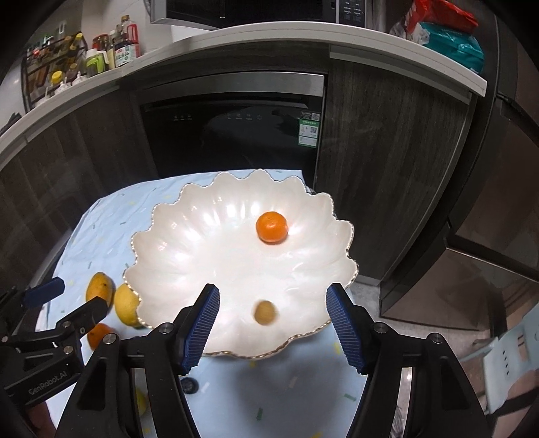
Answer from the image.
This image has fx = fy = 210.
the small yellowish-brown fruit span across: 27 mm
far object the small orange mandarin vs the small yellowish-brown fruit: the small orange mandarin
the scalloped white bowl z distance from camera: 292 mm
